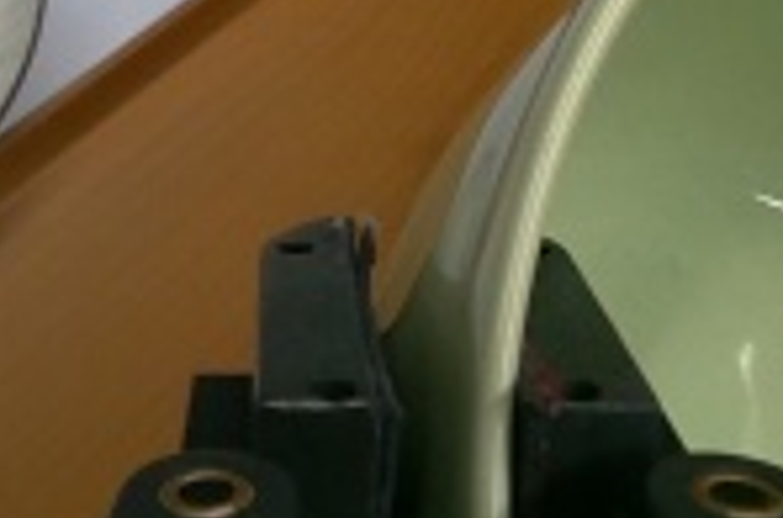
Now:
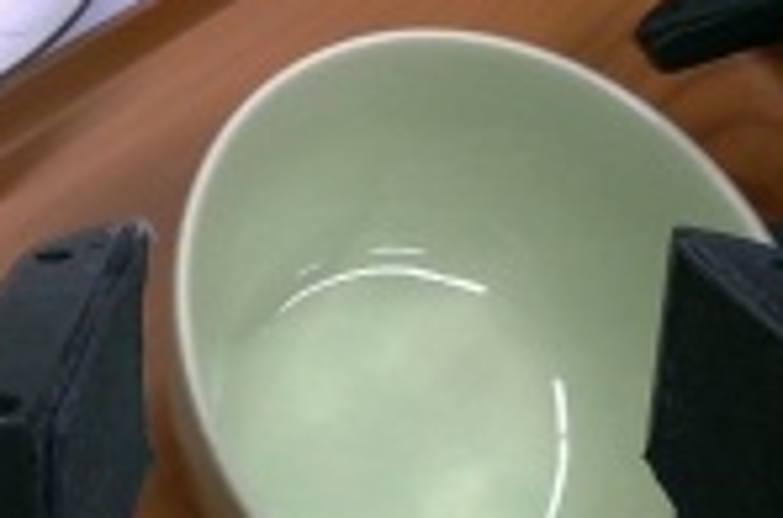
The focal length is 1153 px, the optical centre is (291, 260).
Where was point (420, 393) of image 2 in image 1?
hidden
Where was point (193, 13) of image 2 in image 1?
[113, 98]
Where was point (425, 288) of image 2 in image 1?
hidden
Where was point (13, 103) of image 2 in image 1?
out of view
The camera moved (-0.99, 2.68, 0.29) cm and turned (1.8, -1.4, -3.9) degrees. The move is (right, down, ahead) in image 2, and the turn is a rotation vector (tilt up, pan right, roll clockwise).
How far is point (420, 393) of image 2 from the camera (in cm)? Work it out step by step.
Same point in image 1: hidden, so can't triangulate
Estimated depth ≈ 24.6 cm
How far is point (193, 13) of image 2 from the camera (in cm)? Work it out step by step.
Same point in image 1: (113, 98)
Lens distortion: small
With the camera's turn undone = (113, 98) rotated by (-1.8, 1.4, 3.9) degrees = (152, 125)
Disparity in y = 125 - 13 = 112 px
Pixels from centre = 125 - 260 = -135 px
Depth = (focal length * move down - pixels from centre * move ahead) / disparity = (1153 * 2.68 - (-135) * 0.29) / 112 = (3090.04 - (-39.15)) / 112 = 3129.19 / 112 = 27.9 cm
